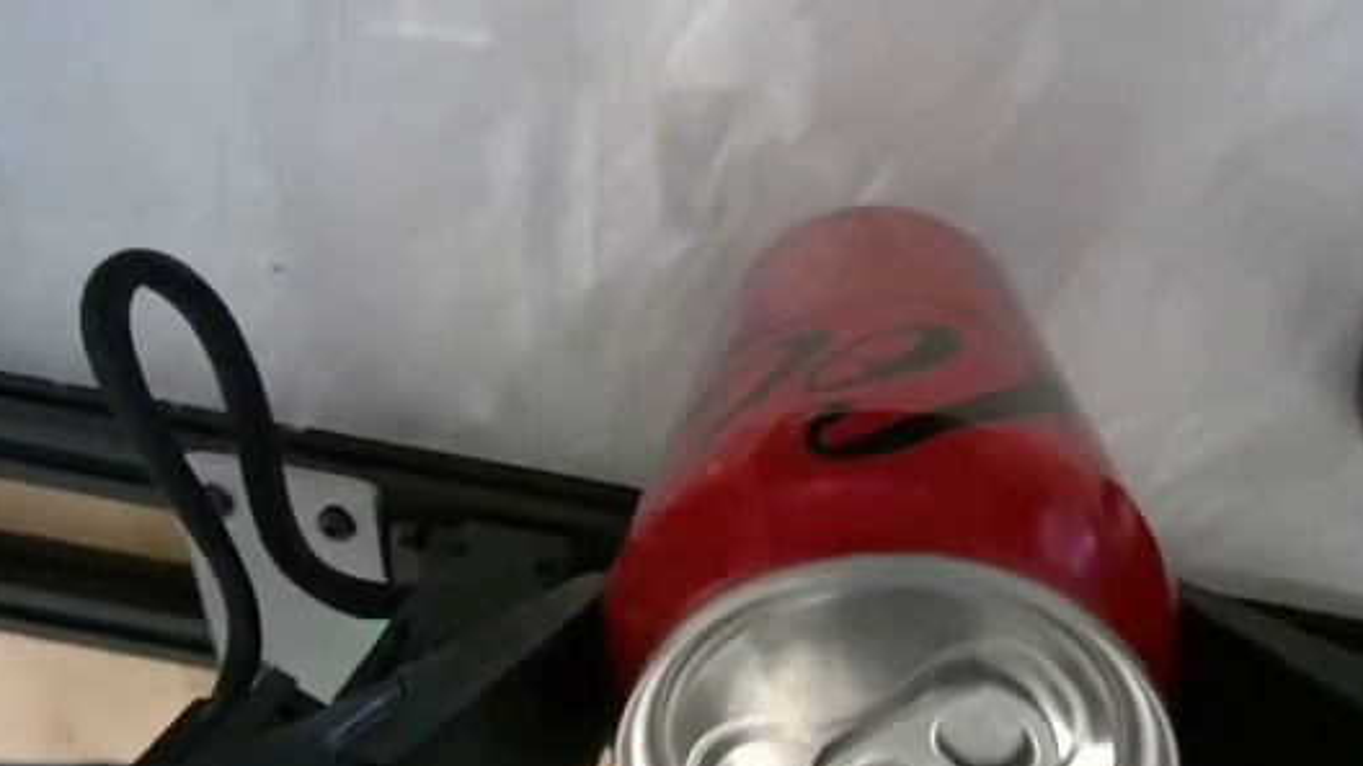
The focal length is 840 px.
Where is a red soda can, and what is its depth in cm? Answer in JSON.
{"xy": [891, 602], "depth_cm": 7.2}
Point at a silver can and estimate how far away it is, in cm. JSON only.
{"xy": [899, 749], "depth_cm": 7.6}
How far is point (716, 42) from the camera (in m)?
0.163
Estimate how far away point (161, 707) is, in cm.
26.8
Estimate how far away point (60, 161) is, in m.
0.185
